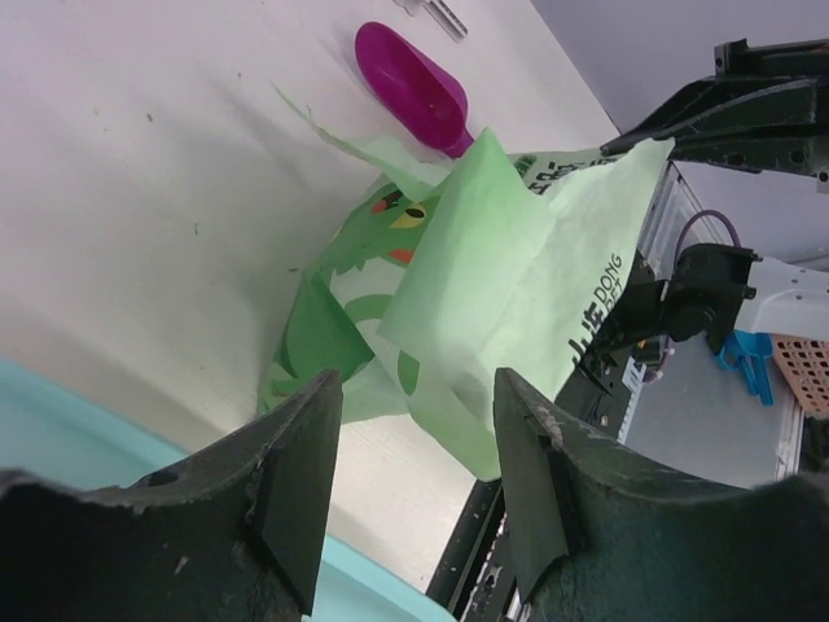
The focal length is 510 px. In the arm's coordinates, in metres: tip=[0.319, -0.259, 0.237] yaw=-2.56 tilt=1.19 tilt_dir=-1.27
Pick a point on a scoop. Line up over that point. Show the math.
Scoop: at (428, 100)
Where the gripper would land: (224, 403)
Error right in the picture ≈ 0.140 m
Error up in the picture ≈ 0.259 m
Picture right, in the arm's axes = (cos(yaw), sin(yaw)) = (cos(-2.56), sin(-2.56)) = (-0.836, -0.549)
Picture up, in the arm's axes = (-sin(yaw), cos(yaw)) = (0.549, -0.836)
Move = error right × picture right + error up × picture up = 0.140 × (-0.836, -0.549) + 0.259 × (0.549, -0.836) = (0.025, -0.293) m
New position = tip + move = (0.319, -0.259) + (0.025, -0.293) = (0.344, -0.552) m
Length of the move = √(0.025² + (-0.293)²) = 0.294 m
Lined up before the move (within 0.02 m)? 0.294 ≥ 0.02, so no
